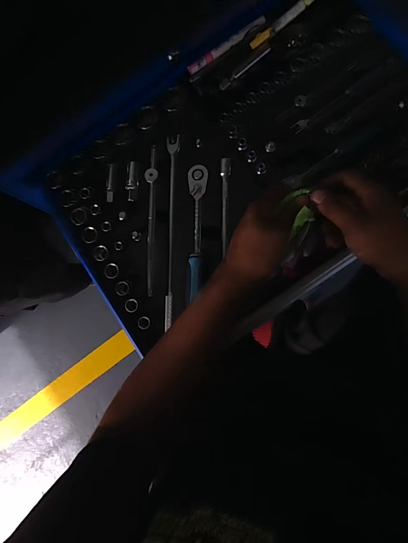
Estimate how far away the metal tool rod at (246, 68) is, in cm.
48.1
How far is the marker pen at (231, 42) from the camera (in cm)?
48.4
